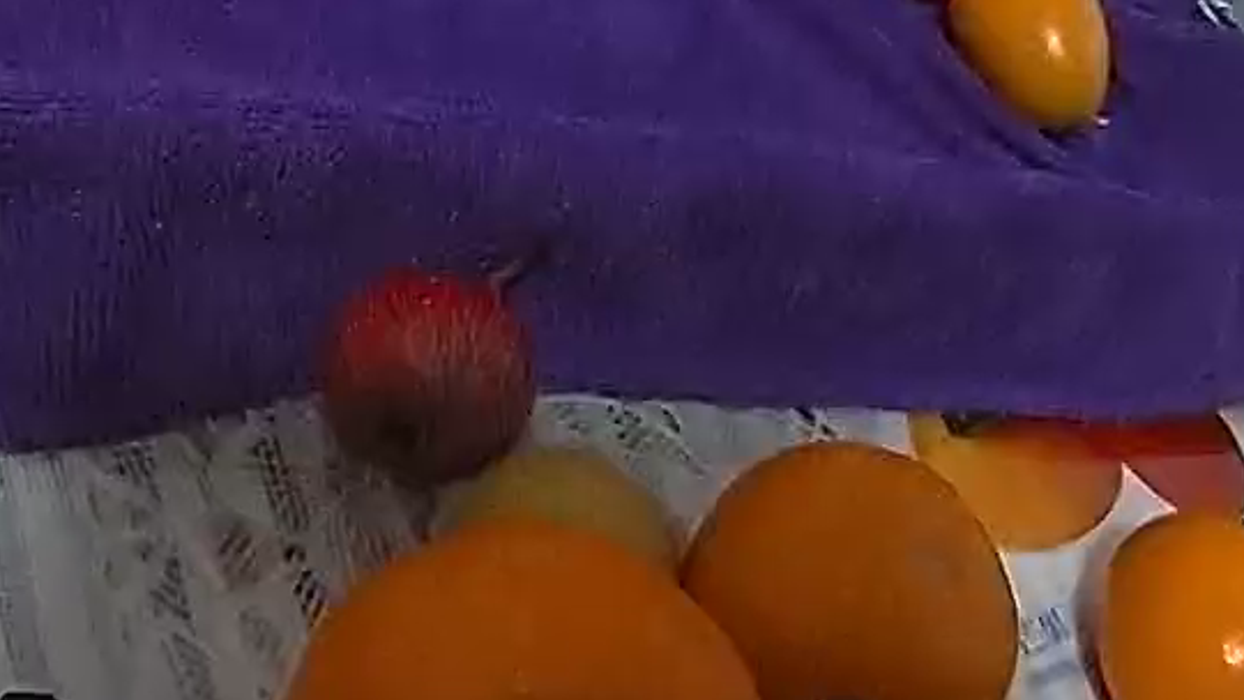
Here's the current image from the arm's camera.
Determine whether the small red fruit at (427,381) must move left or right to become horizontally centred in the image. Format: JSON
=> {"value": "right"}
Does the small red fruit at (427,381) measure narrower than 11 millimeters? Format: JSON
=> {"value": false}
